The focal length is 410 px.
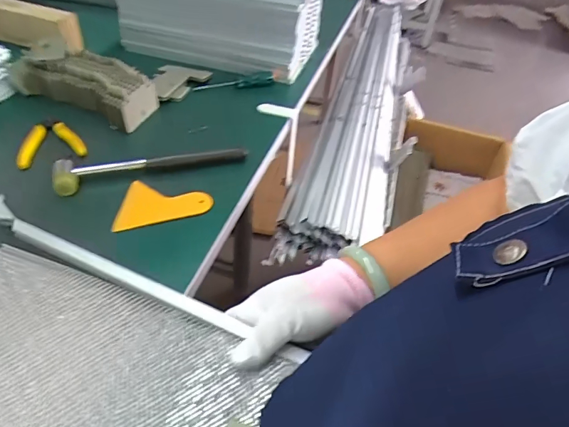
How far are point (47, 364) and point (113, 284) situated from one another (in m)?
0.081

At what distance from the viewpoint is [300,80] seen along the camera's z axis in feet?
2.446

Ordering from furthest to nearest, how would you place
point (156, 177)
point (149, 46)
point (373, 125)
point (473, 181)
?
point (473, 181) → point (373, 125) → point (149, 46) → point (156, 177)

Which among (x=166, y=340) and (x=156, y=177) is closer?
(x=166, y=340)

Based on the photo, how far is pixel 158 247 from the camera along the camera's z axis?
1.758 feet

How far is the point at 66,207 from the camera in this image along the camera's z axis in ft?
1.627

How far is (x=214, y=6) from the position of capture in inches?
26.40

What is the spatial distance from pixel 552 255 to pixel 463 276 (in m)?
0.035

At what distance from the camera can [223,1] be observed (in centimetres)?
66.6

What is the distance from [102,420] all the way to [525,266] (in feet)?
0.999

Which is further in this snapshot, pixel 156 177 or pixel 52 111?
pixel 52 111

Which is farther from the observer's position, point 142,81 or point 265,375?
point 142,81

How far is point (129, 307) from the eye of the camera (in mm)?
353

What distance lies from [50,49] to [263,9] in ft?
1.118

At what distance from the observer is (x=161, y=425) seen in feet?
0.988

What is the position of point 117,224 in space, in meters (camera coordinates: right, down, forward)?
(-0.208, 0.014, 0.498)

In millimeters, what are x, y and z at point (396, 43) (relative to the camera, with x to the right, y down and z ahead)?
(324, -496, 1216)

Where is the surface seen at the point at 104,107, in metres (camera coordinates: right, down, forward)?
(-0.260, -0.153, 0.575)

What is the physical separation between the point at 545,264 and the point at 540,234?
0.059 ft

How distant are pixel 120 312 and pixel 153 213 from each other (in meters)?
0.166

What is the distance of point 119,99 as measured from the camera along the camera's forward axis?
0.551 meters

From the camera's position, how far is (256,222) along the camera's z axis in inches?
55.82

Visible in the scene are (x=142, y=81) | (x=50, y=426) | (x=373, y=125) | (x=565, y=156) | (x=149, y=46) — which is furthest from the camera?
(x=373, y=125)
